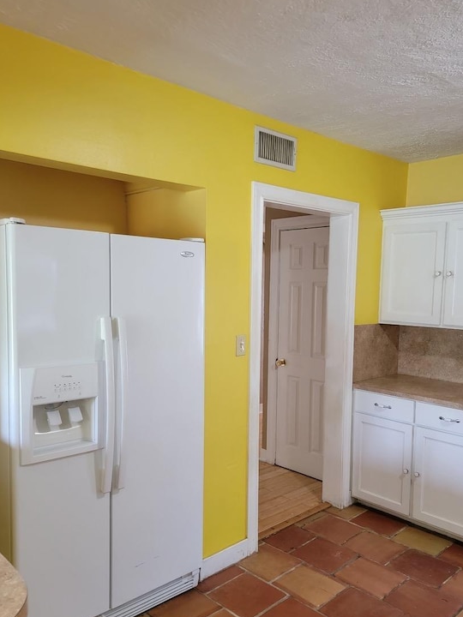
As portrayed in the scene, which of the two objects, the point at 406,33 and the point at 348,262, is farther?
the point at 348,262

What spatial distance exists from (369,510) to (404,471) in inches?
18.5

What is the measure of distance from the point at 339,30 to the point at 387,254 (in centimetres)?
202

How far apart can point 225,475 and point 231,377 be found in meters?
0.54

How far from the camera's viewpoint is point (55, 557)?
6.87 feet

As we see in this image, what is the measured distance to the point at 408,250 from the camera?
3.52m

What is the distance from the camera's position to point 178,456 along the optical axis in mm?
2482

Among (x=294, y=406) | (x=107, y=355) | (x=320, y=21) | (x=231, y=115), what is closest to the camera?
(x=320, y=21)

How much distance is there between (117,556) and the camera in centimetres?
228

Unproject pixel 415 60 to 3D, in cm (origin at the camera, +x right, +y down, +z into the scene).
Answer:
(75, -101, 210)

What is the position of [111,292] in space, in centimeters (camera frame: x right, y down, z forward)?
(-51, -7, 220)

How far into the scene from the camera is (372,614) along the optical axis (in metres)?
2.42

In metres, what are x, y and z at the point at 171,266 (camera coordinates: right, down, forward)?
(-0.28, -0.19, 2.40)

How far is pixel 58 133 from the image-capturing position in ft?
6.93

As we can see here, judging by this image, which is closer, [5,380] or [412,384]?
[5,380]

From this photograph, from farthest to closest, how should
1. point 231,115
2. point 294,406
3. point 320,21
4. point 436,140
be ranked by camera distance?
point 294,406
point 436,140
point 231,115
point 320,21

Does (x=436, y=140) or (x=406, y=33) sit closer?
(x=406, y=33)

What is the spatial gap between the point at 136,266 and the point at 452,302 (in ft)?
6.86

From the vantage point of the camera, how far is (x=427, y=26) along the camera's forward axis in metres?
1.82

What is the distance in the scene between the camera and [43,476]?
80.5 inches

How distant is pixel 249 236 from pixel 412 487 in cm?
191

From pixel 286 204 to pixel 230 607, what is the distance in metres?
2.16

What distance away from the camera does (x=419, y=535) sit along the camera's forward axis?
10.5 ft
